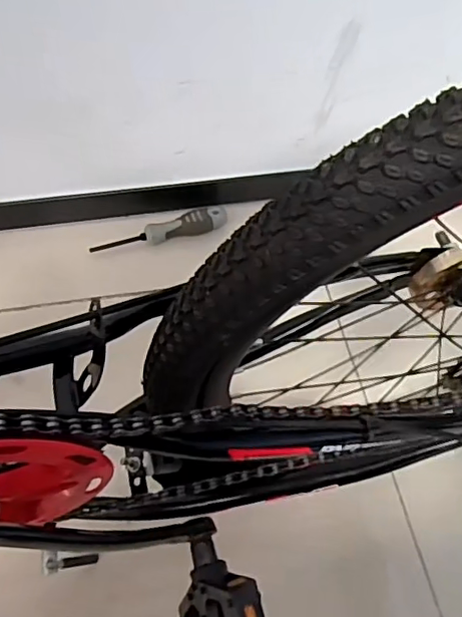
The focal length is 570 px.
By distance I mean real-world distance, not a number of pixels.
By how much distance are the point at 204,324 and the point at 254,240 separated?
5.5cm

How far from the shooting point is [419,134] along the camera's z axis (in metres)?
0.227

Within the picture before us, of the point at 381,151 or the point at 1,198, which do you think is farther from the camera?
the point at 1,198

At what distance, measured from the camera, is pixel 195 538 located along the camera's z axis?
354 millimetres

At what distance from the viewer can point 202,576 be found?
13.64 inches

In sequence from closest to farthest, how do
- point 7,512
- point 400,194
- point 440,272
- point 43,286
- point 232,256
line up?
1. point 400,194
2. point 232,256
3. point 7,512
4. point 440,272
5. point 43,286

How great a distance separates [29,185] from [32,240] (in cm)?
16.1

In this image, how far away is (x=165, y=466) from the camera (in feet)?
1.681

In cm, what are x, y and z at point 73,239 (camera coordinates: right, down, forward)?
(-20.0, -8.9, 70.9)

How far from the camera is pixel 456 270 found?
1.489 ft

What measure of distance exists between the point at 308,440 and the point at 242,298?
0.385 ft

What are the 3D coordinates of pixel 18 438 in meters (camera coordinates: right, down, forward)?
(-0.085, 0.051, 0.229)

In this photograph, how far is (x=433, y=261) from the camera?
458 mm

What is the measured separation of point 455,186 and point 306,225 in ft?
0.203

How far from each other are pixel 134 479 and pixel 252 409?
0.667 feet

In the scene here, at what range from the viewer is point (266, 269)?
26.2 centimetres

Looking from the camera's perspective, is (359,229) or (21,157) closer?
(359,229)

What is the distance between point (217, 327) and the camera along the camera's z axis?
11.39 inches

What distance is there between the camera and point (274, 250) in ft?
0.848

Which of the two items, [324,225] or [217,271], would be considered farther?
[217,271]

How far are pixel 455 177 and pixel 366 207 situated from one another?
0.118ft

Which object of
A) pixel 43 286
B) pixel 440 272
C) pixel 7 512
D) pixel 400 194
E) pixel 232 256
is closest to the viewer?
pixel 400 194

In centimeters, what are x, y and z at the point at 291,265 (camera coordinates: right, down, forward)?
(2.7, -2.0, 25.8)
